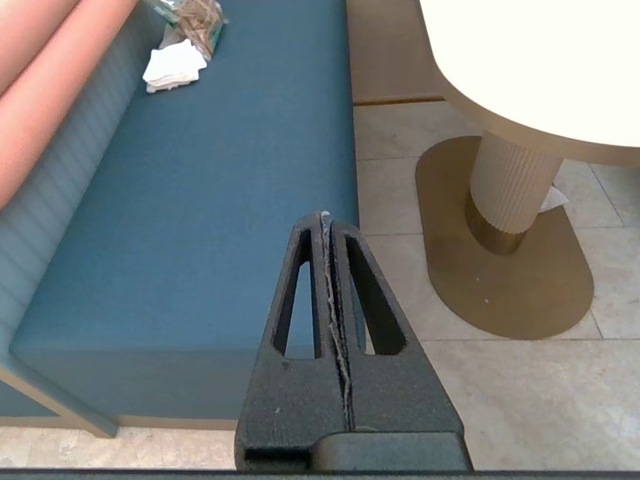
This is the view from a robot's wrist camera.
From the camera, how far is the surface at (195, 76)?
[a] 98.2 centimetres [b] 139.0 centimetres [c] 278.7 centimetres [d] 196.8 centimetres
a
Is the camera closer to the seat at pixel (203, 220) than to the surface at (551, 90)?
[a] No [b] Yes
a
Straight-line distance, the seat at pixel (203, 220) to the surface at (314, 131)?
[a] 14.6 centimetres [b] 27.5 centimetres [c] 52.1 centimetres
b
